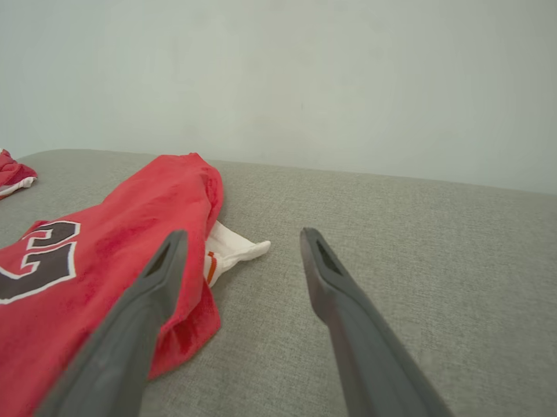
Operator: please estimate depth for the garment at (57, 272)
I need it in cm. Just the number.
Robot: 14.2
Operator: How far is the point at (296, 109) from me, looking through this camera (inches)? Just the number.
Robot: 19.3
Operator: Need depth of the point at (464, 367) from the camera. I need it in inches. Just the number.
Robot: 5.5
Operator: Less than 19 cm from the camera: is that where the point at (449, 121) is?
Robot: No
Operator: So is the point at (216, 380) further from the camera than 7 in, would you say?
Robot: No
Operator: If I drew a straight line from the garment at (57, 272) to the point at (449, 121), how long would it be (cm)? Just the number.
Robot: 48.9
